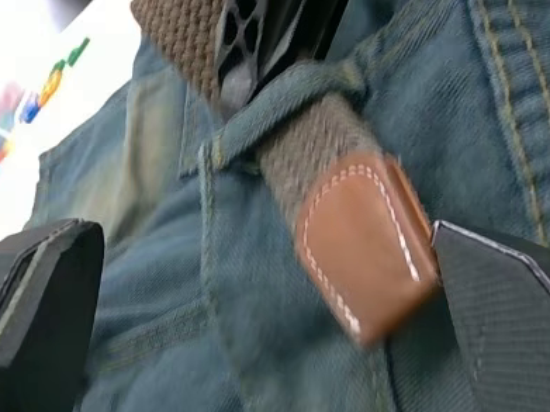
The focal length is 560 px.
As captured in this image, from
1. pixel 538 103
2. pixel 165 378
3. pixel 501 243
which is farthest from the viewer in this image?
pixel 165 378

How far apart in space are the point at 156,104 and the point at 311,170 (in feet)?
0.677

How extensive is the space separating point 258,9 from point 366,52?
3.2cm

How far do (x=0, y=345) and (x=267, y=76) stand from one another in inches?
4.48

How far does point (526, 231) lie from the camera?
109mm

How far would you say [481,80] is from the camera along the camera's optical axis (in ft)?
0.407

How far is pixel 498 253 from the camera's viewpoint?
0.082 m

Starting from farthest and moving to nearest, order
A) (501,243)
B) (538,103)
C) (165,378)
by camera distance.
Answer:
1. (165,378)
2. (538,103)
3. (501,243)

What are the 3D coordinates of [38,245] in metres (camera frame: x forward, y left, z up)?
(0.077, 0.034, -0.006)

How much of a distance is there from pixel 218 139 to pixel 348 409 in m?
0.077

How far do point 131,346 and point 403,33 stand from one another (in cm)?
13.2

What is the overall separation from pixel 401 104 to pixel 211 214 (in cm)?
6.4

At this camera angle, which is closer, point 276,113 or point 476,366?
point 476,366

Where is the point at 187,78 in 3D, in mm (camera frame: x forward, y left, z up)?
(178, 28, 41)

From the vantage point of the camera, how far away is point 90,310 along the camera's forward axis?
0.284 feet

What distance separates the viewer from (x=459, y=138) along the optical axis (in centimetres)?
12.6

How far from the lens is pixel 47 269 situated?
0.070 meters

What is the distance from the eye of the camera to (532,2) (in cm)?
13.0

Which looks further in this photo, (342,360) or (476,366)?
(342,360)

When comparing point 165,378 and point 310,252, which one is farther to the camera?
point 165,378

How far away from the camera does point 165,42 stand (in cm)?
18.7

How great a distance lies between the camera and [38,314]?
64 millimetres

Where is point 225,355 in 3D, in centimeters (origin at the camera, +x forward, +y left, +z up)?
(14.7, 1.3, -4.0)
